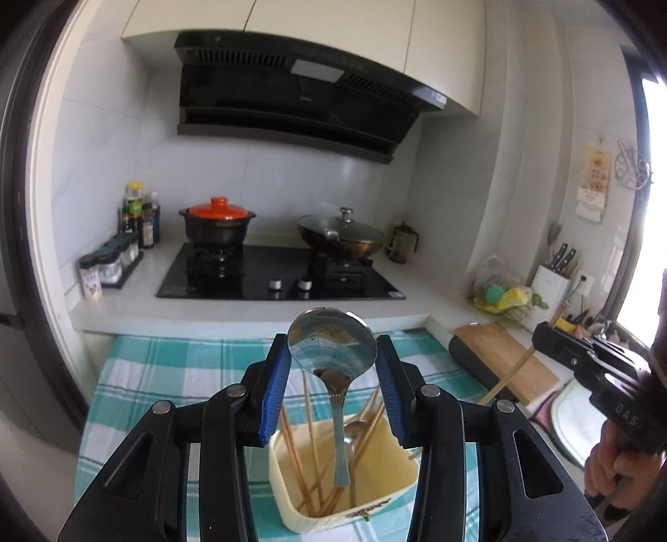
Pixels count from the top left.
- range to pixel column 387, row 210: 122.2 cm.
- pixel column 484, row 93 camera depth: 69.2 cm.
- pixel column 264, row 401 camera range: 7.3 cm.
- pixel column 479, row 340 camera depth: 62.0 cm.
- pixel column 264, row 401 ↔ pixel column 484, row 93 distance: 116.8 cm.
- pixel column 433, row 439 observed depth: 5.6 cm.
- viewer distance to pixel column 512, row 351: 58.1 cm.
